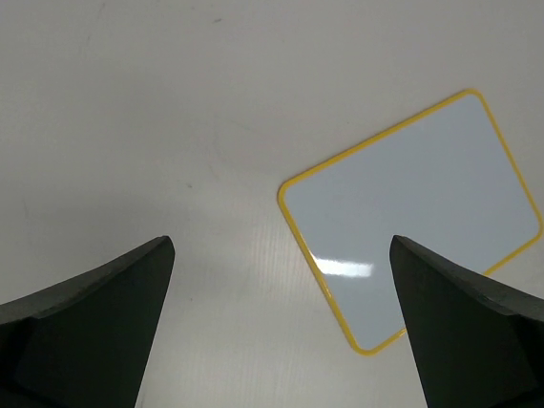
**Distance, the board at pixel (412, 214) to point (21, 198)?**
approximately 41 centimeters

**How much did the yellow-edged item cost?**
Can't tell from the photo.

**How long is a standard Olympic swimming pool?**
A standard Olympic swimming pool is 50 metres long.

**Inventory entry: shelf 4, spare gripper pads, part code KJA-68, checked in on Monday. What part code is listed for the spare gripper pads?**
The part code listed for the spare gripper pads is KJA-68.

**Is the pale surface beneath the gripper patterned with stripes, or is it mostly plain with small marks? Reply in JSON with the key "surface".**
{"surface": "mostly plain with small marks"}

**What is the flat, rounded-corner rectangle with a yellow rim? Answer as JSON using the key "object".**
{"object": "a small whiteboard or similar flat panel"}

